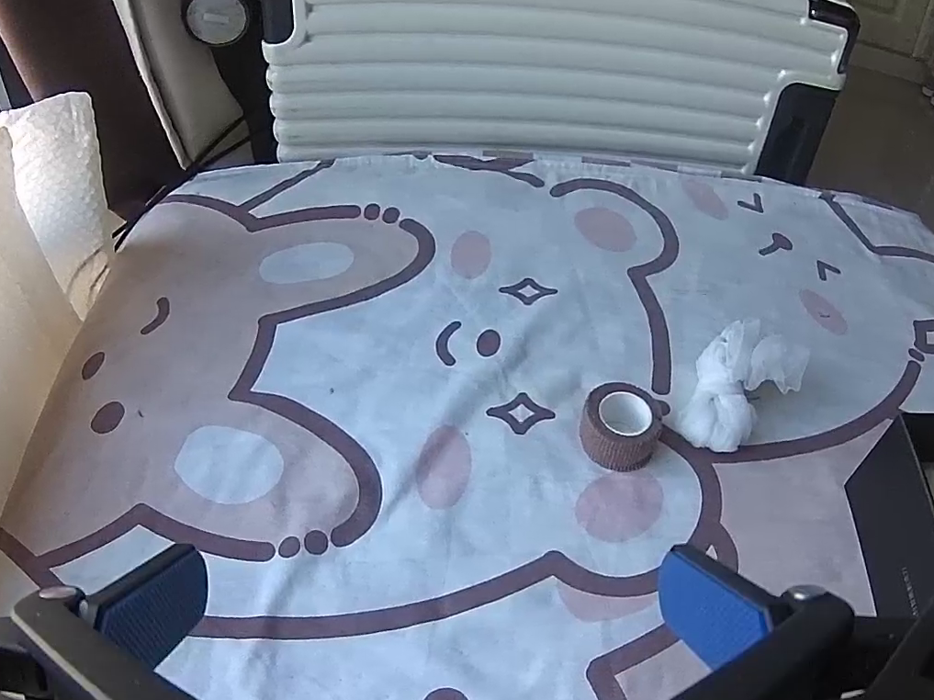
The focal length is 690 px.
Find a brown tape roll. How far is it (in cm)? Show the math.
Location: (620, 427)
Edges: (609, 468), (630, 385)
Span in pixels = sqrt((630 - 609)**2 + (468 - 385)**2) = 86 px
Physical span ~ 4.7 cm
Depth = focal length * physical span / span in pixels = 690 * 4.7 / 86 = 37.7 cm
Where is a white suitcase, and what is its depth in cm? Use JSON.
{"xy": [411, 25], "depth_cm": 45.9}
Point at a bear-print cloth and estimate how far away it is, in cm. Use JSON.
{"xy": [330, 373], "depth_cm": 41.0}
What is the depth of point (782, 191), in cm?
52.4
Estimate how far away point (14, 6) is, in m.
0.36
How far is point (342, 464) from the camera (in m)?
0.37
